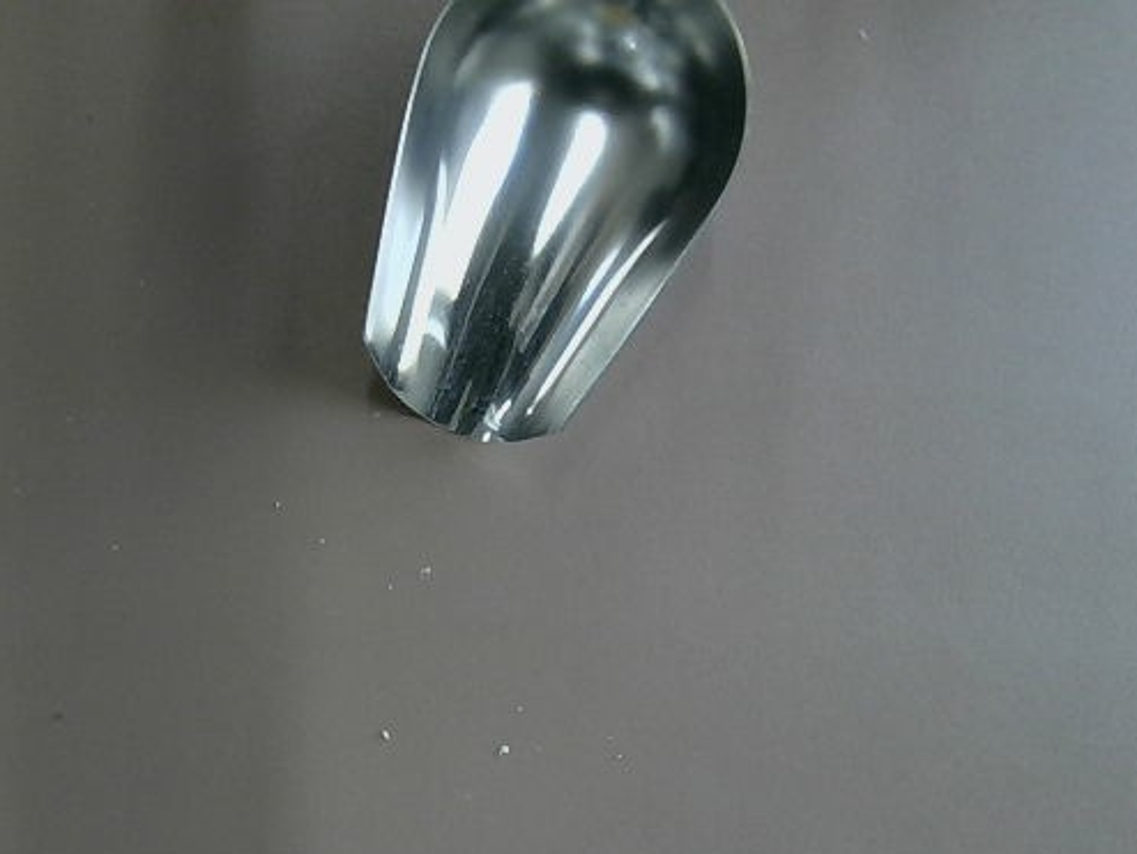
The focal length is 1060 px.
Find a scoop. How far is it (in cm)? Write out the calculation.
Position in the image: (553, 219)
Edges: (392, 174), (693, 241)
Size in pixels = √((693 - 392)² + (241 - 174)²) = 308 px
Real size ≈ 9.2 cm
Distance from the camera = focal length × real size / size in pixels = 1060 × 9.2 / 308 = 31.7 cm
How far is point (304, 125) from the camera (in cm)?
34.5
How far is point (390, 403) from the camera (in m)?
0.347
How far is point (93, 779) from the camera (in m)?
0.347
